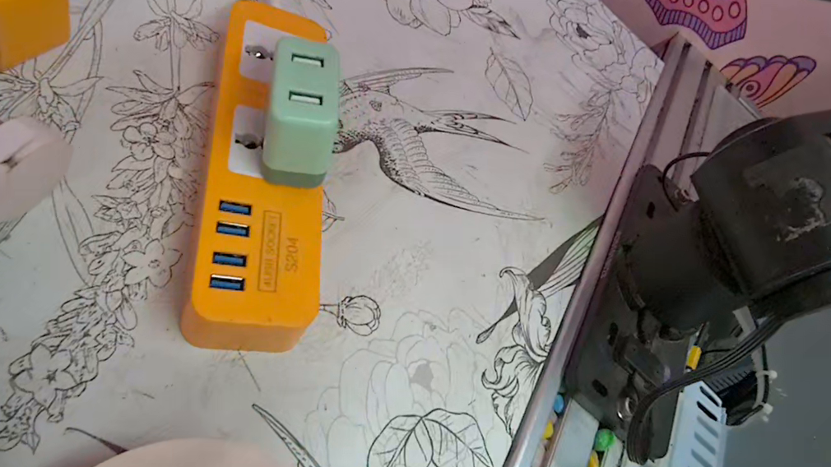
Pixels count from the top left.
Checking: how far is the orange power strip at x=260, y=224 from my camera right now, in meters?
0.232 m.
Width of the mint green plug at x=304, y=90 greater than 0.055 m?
No.
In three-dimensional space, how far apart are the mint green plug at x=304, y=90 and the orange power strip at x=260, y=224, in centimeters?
5.6 cm.
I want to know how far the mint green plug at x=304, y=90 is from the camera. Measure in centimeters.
22.4 cm.
